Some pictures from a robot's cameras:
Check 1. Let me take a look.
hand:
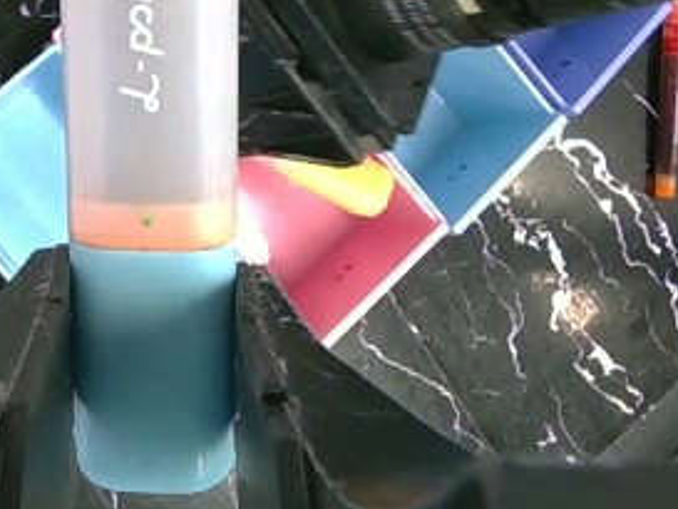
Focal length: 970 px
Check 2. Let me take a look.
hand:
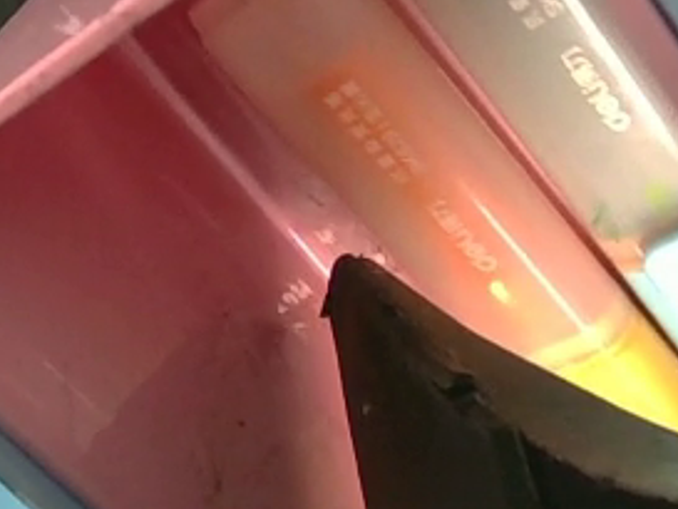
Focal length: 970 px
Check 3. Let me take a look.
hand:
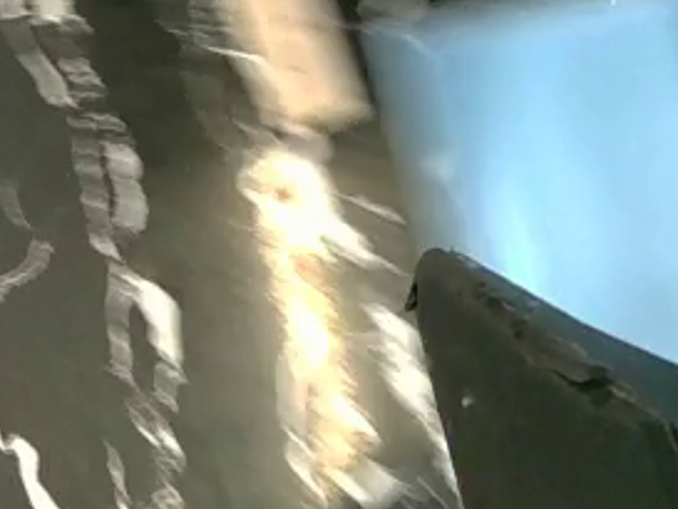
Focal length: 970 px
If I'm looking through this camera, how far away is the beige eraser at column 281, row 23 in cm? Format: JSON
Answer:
{"value_cm": 25.2}
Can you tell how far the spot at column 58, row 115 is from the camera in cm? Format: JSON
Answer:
{"value_cm": 28.0}
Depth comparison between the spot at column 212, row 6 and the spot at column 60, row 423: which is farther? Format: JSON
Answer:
{"value": "spot at column 60, row 423"}
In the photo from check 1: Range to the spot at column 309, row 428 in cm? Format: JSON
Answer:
{"value_cm": 8.3}
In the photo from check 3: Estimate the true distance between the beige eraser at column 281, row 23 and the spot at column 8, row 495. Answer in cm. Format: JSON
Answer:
{"value_cm": 18.3}
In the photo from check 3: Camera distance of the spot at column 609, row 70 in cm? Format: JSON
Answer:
{"value_cm": 25.4}
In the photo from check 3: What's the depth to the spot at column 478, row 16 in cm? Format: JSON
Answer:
{"value_cm": 25.5}
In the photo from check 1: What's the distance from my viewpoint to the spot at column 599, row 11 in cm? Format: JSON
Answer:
{"value_cm": 27.0}
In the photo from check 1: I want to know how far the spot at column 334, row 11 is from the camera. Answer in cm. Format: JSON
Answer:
{"value_cm": 30.0}
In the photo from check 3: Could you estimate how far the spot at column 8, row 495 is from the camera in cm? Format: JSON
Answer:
{"value_cm": 31.9}
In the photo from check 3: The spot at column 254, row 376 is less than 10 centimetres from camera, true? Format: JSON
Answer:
{"value": false}
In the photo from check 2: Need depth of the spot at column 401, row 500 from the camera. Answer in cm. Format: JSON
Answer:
{"value_cm": 12.1}
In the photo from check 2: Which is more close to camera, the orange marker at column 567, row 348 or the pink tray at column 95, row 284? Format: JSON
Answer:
{"value": "pink tray"}
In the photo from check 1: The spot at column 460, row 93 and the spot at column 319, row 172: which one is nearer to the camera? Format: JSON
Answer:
{"value": "spot at column 319, row 172"}
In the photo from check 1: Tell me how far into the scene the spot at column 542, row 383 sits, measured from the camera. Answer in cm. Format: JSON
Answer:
{"value_cm": 53.0}
